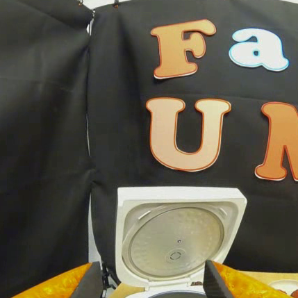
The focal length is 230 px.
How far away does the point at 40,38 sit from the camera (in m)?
0.699

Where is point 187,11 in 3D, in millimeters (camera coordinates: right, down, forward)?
(169, -732, 832)

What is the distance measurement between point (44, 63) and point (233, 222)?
0.853 metres

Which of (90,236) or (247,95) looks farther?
(90,236)

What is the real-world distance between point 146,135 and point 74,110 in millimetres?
332

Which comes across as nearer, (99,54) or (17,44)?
(17,44)

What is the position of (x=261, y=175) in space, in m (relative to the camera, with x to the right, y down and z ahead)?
(0.409, 0.099, 0.727)

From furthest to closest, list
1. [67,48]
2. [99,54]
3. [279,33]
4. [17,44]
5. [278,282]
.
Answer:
[99,54], [67,48], [279,33], [17,44], [278,282]

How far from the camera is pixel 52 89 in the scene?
2.550ft

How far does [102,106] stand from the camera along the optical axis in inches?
37.73

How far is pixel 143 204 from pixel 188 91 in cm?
64.0

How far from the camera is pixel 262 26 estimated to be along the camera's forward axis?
71.2 centimetres

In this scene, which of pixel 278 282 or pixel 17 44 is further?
pixel 17 44

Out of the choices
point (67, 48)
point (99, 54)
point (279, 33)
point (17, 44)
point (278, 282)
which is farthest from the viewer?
point (99, 54)

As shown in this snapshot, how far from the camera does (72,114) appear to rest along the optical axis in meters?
0.888

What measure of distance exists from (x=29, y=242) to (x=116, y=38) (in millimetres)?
1059

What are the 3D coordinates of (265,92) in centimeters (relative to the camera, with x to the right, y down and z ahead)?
(42.7, -24.9, 72.1)

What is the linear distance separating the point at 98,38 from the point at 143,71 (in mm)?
347

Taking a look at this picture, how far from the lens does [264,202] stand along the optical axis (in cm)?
72.2

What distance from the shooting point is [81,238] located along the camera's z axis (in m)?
0.903

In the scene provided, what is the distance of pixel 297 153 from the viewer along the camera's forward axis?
67.1 cm

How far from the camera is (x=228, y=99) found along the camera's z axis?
77.1 centimetres

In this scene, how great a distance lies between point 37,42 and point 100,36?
1.214 feet
